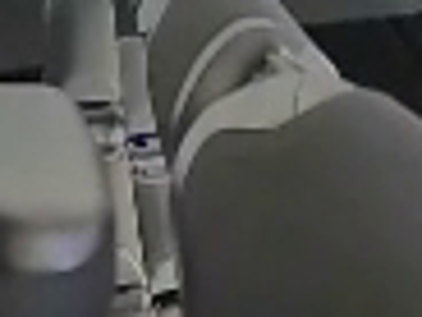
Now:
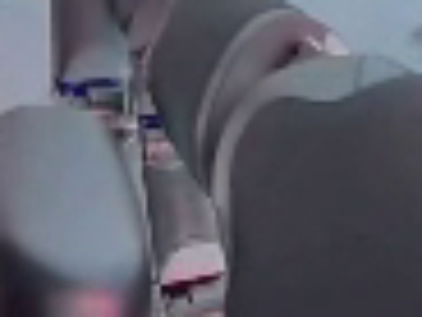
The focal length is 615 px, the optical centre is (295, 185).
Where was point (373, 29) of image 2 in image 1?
out of view
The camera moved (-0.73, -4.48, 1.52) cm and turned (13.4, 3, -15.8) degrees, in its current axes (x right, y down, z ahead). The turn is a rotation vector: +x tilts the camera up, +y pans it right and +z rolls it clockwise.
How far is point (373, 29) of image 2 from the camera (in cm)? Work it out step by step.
In image 1: out of view, so can't triangulate
Estimated depth ≈ 22.9 cm
